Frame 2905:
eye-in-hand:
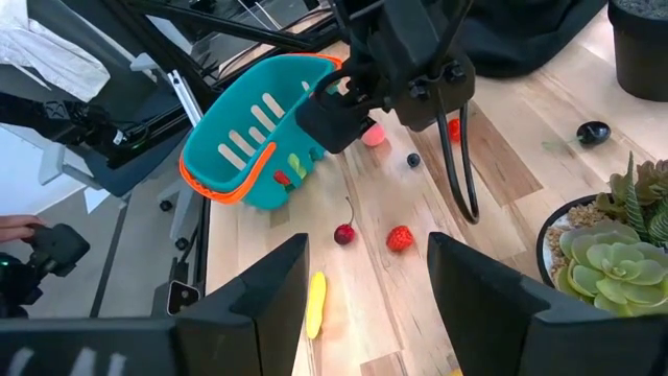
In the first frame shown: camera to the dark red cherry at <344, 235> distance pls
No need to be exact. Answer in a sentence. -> The dark red cherry at <344, 235> lies at roughly 37cm from the camera.
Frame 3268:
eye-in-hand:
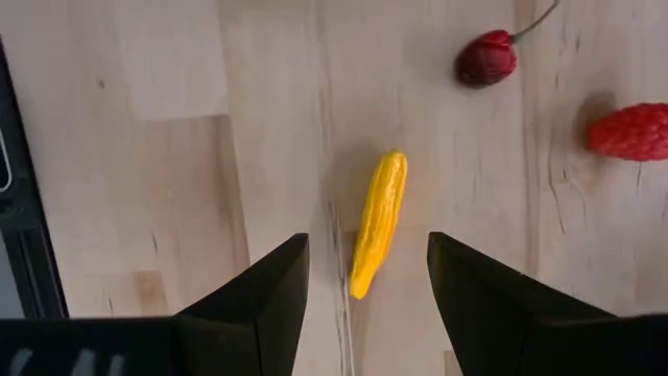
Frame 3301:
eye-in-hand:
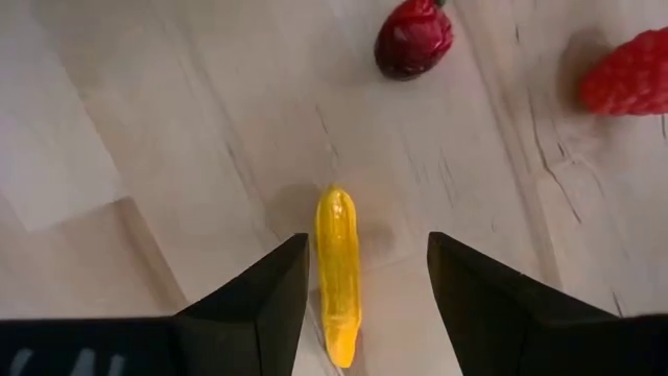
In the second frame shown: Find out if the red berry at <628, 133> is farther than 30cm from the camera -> No
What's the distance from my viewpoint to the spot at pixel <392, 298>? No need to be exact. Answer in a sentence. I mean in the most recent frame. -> From the lens, the spot at pixel <392, 298> is about 13cm away.
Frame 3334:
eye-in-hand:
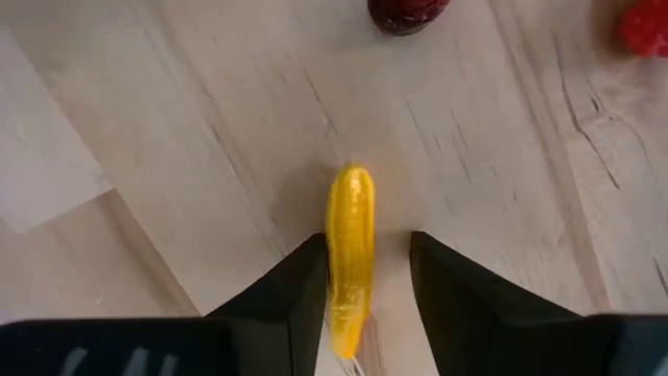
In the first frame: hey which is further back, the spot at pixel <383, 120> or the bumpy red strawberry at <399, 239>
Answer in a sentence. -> Comparing the spot at pixel <383, 120> with the bumpy red strawberry at <399, 239>, the object at greater depth is the spot at pixel <383, 120>.
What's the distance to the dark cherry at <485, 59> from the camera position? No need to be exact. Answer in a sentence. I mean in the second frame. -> Relative to the camera, the dark cherry at <485, 59> sits at a depth of 12cm.
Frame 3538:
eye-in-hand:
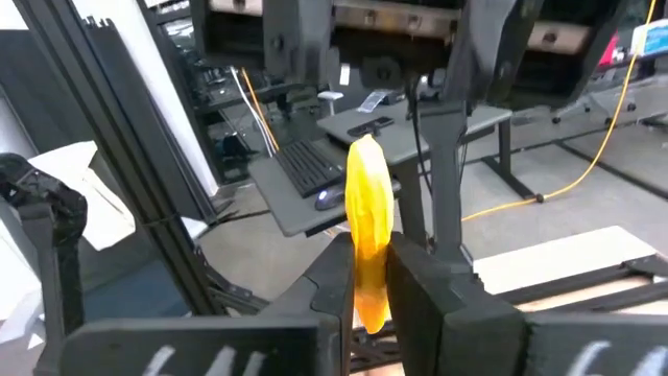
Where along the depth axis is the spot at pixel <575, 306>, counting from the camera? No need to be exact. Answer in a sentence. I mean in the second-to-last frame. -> In camera coordinates, the spot at pixel <575, 306> has a depth of 11cm.
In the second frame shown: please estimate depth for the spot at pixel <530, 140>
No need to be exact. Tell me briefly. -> The depth of the spot at pixel <530, 140> is 14cm.
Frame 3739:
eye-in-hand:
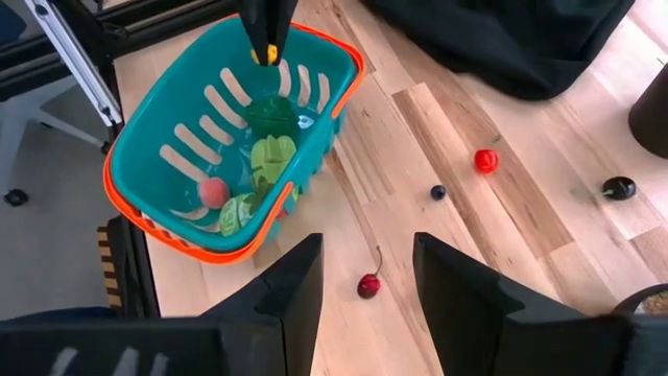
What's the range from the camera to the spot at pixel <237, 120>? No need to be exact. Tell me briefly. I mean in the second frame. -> The spot at pixel <237, 120> is at a depth of 15cm.
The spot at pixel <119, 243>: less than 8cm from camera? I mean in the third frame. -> No
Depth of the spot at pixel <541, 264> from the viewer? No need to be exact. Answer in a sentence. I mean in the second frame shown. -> In camera coordinates, the spot at pixel <541, 264> has a depth of 15cm.
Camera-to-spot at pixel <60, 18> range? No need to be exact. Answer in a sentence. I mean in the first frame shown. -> The range from the camera to the spot at pixel <60, 18> is 143cm.
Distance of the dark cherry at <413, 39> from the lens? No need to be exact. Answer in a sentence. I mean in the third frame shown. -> Along the camera's viewing axis, the dark cherry at <413, 39> is 9cm out.
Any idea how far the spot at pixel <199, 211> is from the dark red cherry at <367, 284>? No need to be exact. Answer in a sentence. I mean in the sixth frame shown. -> The straight-line distance between the spot at pixel <199, 211> and the dark red cherry at <367, 284> is 19cm.
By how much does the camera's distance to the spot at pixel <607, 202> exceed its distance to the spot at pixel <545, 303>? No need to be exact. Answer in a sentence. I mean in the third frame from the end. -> The additional distance from the camera to the spot at pixel <607, 202>, beyond the spot at pixel <545, 303>, is 4cm.
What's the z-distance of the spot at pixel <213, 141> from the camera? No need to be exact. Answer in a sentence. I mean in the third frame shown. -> Measured from the camera, the spot at pixel <213, 141> is 11cm away.
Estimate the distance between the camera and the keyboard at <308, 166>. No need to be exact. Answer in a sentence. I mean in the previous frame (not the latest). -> Seen from the camera, the keyboard at <308, 166> lies at a depth of 118cm.
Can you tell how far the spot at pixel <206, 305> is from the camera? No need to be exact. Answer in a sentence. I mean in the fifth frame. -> Seen from the camera, the spot at pixel <206, 305> lies at a depth of 47cm.
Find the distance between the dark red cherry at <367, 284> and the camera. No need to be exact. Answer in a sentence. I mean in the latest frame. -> Along the camera's viewing axis, the dark red cherry at <367, 284> is 31cm out.
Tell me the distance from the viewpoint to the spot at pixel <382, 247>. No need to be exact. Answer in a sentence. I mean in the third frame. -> Relative to the camera, the spot at pixel <382, 247> sits at a depth of 12cm.
